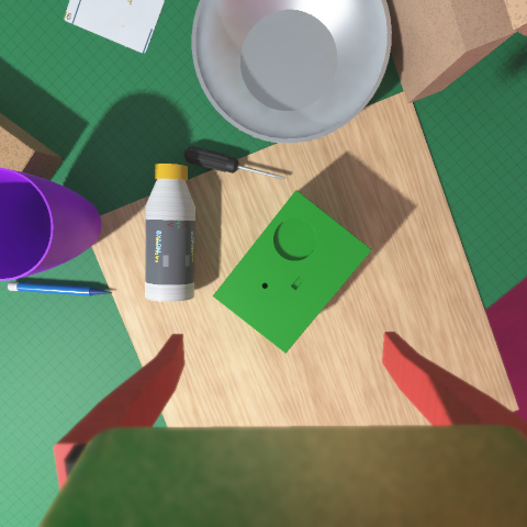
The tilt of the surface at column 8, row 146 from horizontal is 0°.
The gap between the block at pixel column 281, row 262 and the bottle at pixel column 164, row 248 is 2.3 cm.
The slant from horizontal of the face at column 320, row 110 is 37°.
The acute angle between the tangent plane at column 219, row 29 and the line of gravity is 44°.
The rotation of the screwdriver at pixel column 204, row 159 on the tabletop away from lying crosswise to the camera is 15°.
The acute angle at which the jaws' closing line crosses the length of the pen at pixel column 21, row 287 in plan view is 4°.
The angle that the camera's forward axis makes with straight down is 6°.
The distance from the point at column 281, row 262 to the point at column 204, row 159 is 12.5 cm.
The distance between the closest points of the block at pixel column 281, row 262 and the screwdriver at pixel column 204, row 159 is 1.6 cm.
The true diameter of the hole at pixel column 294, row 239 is 3.6 cm.
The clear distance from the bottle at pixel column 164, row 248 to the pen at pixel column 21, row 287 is 4.4 cm.
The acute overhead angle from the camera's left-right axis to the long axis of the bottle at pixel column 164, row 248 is 88°.
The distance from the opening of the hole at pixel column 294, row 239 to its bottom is 0.5 cm.
